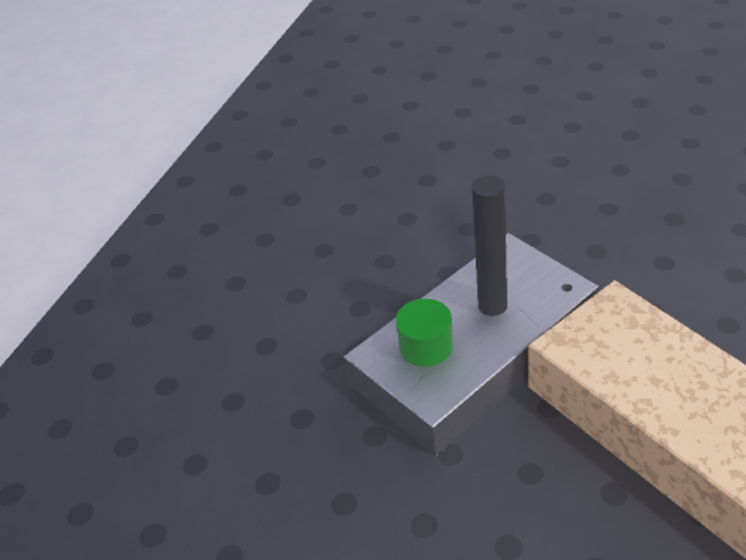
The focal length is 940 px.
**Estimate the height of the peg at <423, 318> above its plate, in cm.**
1.5

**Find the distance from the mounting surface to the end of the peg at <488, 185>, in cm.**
6.1

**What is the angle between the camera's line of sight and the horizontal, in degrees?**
44

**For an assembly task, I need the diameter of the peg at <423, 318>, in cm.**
2.1

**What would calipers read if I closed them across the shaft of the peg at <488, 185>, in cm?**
1.2

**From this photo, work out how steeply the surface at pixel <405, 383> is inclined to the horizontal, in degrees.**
0

